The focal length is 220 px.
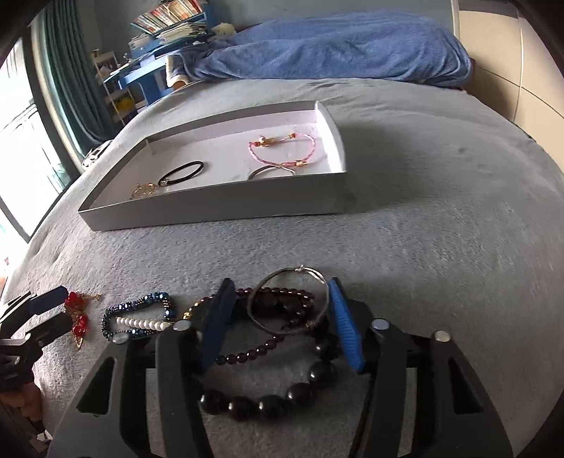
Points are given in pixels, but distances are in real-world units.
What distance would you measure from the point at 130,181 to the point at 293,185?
0.883 feet

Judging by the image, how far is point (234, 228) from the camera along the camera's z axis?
0.168 meters

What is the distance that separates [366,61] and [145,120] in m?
0.815

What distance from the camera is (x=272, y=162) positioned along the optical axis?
0.701ft

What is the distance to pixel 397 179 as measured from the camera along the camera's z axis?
18.1 cm

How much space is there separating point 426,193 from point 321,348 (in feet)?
0.529

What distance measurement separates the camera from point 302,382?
0.089m

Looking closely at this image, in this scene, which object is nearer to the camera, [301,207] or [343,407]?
[343,407]

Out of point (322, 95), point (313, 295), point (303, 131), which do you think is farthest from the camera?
point (322, 95)

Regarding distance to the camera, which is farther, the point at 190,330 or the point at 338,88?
the point at 338,88

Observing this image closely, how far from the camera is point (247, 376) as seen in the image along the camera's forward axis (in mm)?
94

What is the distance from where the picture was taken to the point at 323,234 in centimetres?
15.1

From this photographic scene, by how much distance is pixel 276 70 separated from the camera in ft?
2.330

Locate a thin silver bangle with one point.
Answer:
[287,299]

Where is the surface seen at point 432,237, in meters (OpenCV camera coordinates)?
(0.114, 0.004, 0.132)

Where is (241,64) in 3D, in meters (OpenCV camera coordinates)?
(-0.162, -0.726, 0.729)

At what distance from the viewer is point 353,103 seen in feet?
1.174

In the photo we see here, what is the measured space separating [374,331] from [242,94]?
2.055 ft
